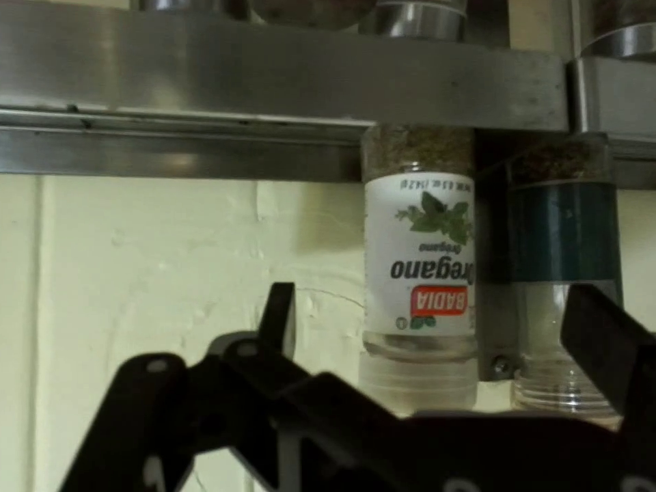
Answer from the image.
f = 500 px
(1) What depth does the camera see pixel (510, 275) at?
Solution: 0.222 m
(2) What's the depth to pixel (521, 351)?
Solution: 0.218 m
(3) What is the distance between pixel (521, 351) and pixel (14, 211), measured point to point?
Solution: 0.215 m
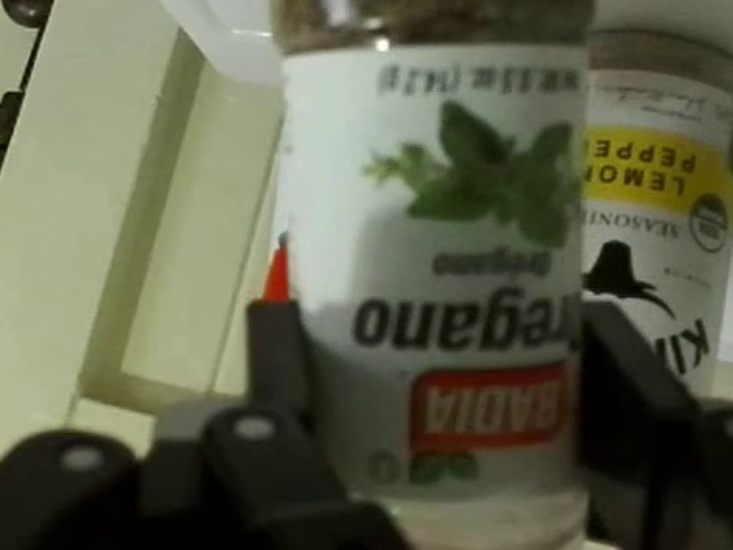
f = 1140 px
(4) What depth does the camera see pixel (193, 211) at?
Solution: 0.616 m
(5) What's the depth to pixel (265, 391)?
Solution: 0.136 m
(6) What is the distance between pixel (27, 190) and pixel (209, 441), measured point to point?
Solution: 0.551 m
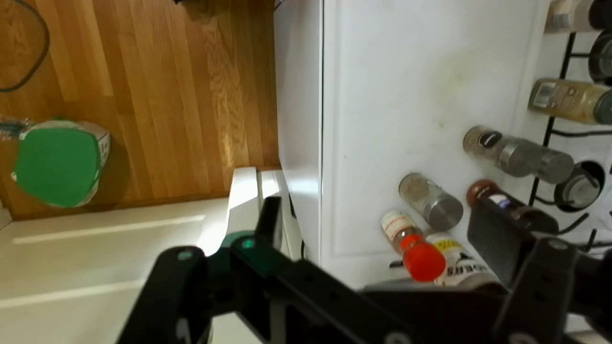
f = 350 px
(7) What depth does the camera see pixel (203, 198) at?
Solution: 1.853 m
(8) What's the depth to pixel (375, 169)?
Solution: 0.476 m
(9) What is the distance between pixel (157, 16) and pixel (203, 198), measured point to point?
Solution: 0.889 m
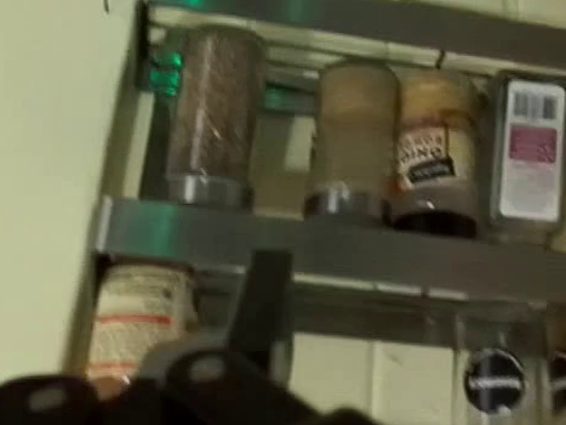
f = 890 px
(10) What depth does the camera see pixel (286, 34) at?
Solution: 0.449 m
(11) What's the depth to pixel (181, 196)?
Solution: 0.427 m
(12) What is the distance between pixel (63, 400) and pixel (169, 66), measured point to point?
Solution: 0.376 m
